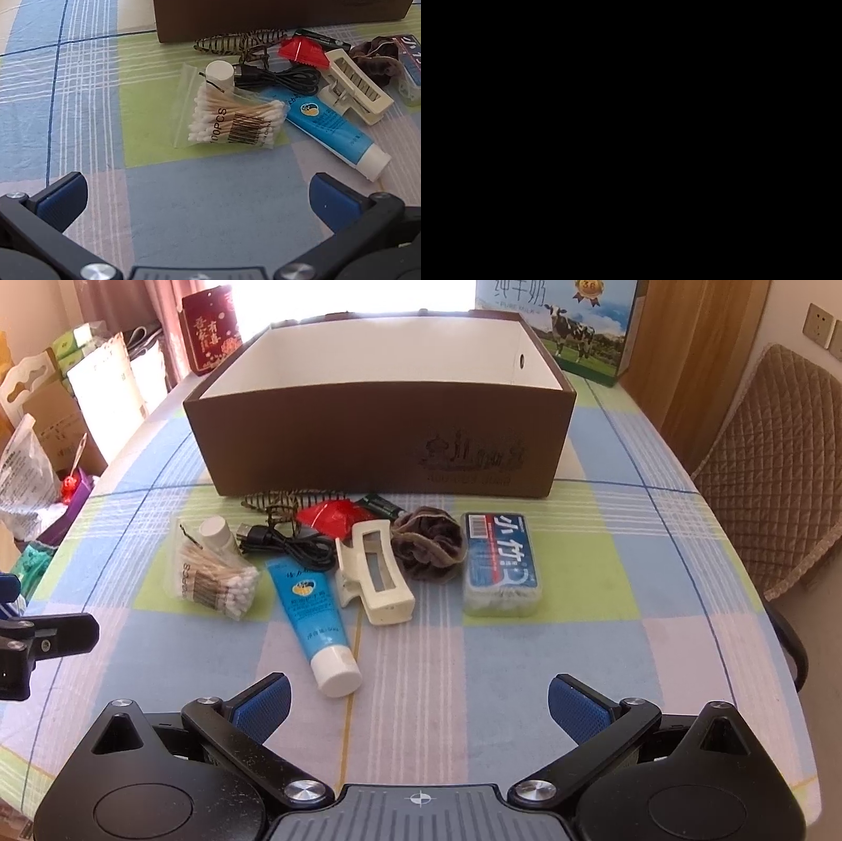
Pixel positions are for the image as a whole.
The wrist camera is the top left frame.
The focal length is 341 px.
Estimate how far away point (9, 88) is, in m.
0.34
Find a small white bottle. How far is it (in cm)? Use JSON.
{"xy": [221, 75], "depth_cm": 28.6}
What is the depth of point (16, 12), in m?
0.42
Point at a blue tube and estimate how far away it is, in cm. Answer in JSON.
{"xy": [333, 131], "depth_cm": 27.8}
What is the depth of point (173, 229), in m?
0.25
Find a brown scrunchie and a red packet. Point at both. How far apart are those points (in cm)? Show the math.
Brown scrunchie: pixel (379, 58), depth ≈ 29.7 cm
Red packet: pixel (303, 51), depth ≈ 32.1 cm
Gap across the image ≈ 7.3 cm
Depth gap = 32.1 − 29.7 = 2.4 cm
Total distance = √(gap across the image² + depth gap²) = √(7.3² + 2.4²) = 7.7 cm
